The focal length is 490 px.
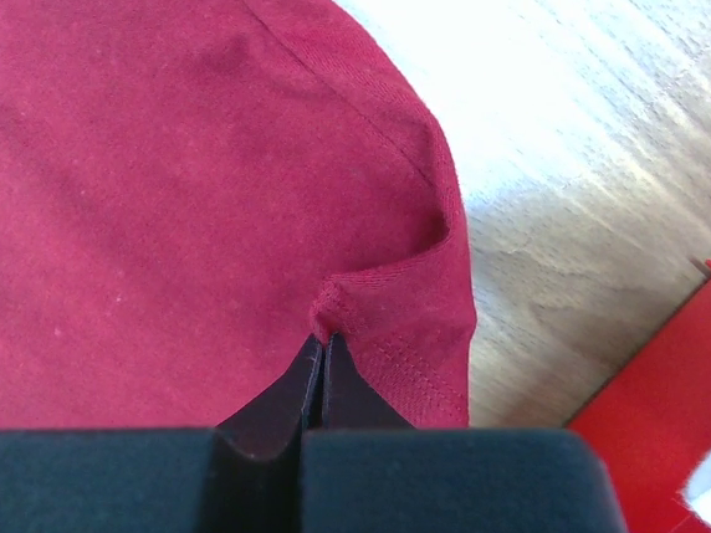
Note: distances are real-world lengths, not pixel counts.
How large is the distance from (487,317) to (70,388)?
148 mm

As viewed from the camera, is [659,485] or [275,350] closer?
[659,485]

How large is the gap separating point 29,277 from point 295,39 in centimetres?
11.1

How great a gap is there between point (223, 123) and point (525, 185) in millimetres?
94

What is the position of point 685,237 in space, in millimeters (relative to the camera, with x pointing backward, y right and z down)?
(-167, 112, -10)

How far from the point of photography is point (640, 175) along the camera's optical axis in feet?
0.52

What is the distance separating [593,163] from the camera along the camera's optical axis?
0.15 metres

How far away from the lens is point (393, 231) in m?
0.16

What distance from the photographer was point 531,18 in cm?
13.9

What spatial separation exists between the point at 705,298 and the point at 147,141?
186 millimetres

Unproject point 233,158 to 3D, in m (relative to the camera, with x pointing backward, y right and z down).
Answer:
(-0.146, -0.037, -0.032)

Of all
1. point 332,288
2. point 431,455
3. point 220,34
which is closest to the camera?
point 431,455

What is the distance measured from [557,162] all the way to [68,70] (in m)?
0.15

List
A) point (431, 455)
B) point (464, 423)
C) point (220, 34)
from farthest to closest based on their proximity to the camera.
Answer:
1. point (464, 423)
2. point (220, 34)
3. point (431, 455)

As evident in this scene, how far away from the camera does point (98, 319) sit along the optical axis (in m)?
0.16

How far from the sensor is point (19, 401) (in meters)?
0.17

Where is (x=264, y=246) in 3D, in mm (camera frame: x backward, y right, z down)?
(-155, -29, -6)

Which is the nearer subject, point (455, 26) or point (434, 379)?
point (455, 26)

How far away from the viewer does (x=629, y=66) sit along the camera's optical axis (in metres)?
0.15

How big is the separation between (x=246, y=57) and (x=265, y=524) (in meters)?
0.12

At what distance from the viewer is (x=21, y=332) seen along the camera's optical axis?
15.8 centimetres

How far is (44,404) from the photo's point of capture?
0.17 m
